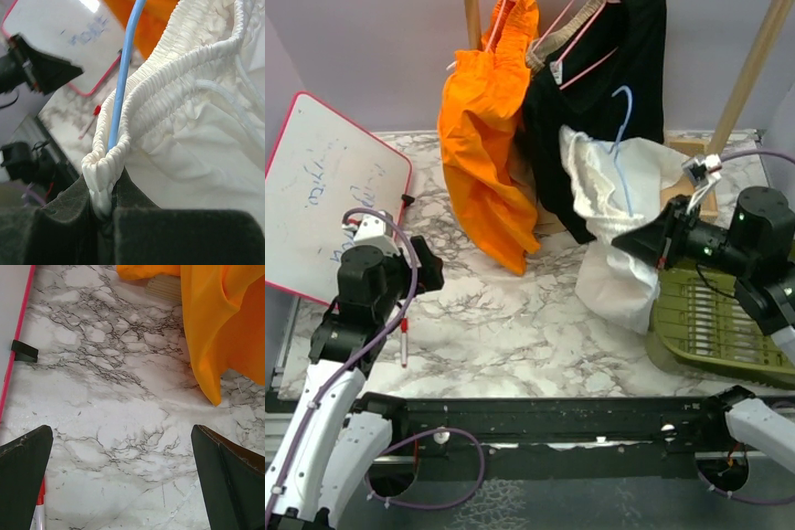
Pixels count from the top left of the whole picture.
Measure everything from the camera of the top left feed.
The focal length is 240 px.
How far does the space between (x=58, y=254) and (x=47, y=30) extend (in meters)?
0.676

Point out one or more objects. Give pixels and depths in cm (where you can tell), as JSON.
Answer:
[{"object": "waistband", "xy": [142, 105], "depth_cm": 15.4}, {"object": "blue hanger", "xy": [123, 77]}]

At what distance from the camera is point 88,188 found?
0.313ft

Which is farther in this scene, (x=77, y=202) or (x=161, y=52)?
(x=161, y=52)

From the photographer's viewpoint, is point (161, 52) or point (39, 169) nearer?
point (161, 52)

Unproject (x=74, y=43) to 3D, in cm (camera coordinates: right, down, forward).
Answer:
(-15.5, -23.7, 63.1)

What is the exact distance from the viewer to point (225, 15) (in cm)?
19.1

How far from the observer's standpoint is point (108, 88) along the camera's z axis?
0.661m

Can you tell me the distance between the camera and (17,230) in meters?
0.031

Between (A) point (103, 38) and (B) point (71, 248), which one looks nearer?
(B) point (71, 248)

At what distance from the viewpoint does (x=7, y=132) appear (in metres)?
0.816

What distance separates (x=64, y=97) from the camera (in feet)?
2.478

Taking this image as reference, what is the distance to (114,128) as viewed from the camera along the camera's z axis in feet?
0.386

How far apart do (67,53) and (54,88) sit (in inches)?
10.15

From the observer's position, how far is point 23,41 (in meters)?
0.359

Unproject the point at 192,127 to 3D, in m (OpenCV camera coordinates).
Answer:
(0.046, -0.004, 0.190)

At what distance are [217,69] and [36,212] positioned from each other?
0.586 feet

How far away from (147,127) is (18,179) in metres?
0.494
